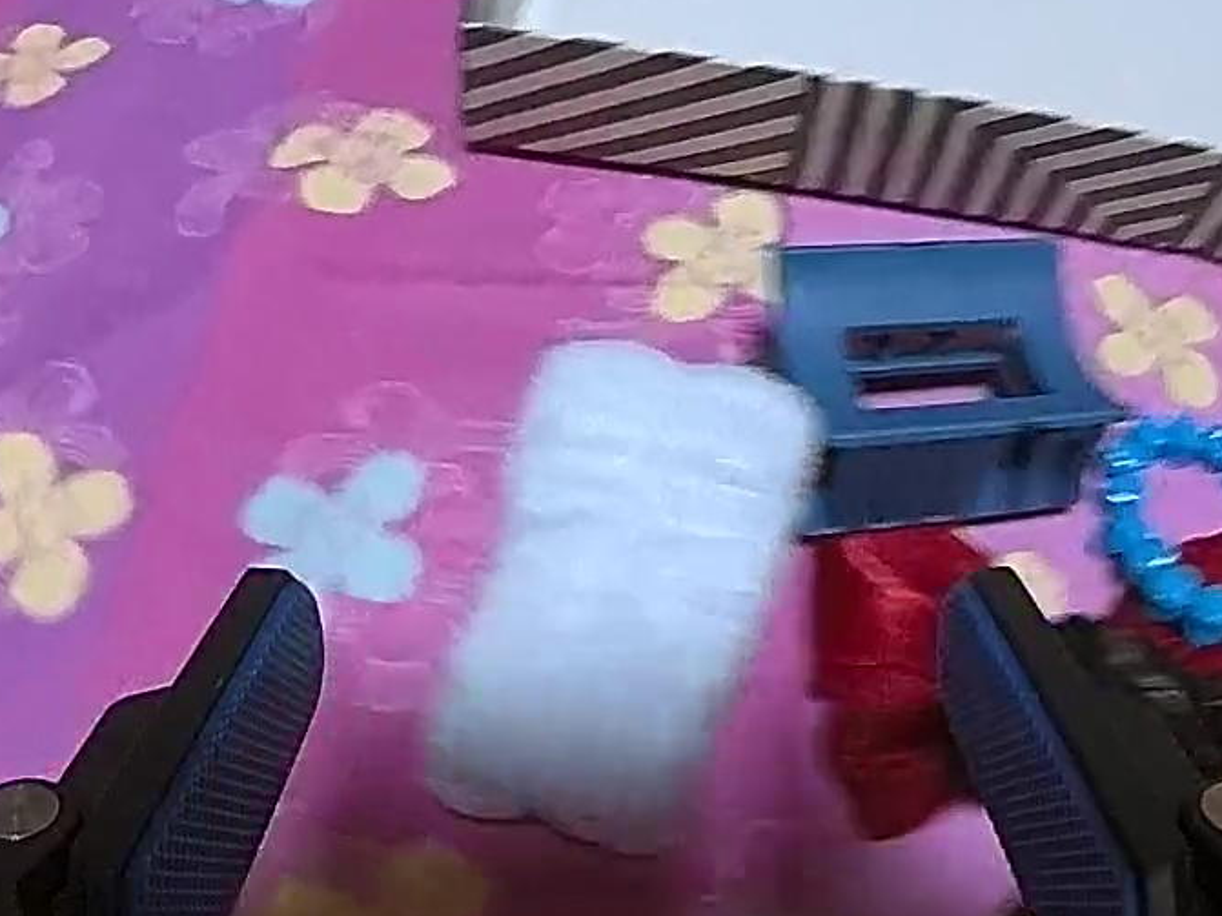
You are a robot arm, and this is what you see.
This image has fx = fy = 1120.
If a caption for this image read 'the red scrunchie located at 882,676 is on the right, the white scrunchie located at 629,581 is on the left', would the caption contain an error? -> no
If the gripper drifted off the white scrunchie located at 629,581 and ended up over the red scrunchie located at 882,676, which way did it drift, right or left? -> right
